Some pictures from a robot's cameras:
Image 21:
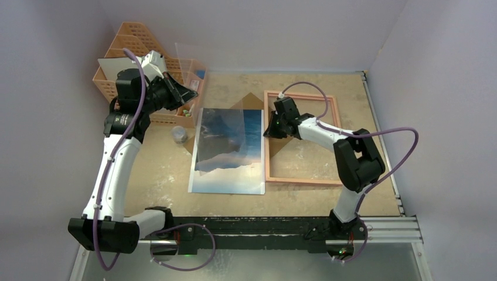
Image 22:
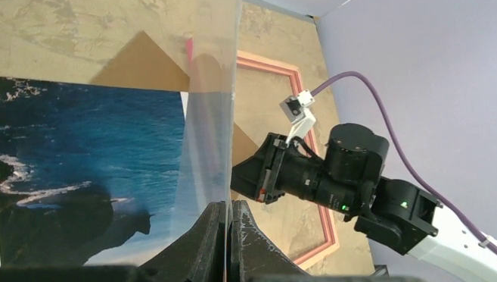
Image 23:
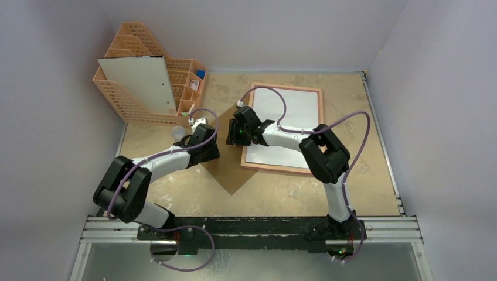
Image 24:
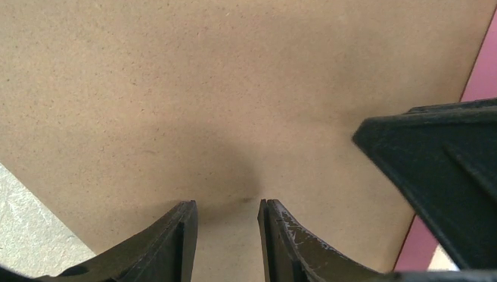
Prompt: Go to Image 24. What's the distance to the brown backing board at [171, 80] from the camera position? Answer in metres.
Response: 0.143 metres

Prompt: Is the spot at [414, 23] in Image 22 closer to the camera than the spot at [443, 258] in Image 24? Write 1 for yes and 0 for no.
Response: 0

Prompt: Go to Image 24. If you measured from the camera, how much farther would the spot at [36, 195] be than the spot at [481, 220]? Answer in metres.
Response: 0.038 metres

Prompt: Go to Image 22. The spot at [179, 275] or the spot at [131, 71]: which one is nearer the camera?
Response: the spot at [179, 275]

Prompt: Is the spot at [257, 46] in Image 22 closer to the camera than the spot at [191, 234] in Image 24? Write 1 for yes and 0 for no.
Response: 0

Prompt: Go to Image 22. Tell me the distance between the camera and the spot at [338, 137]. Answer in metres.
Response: 0.394 metres

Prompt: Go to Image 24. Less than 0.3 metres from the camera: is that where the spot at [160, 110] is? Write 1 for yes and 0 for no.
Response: 1

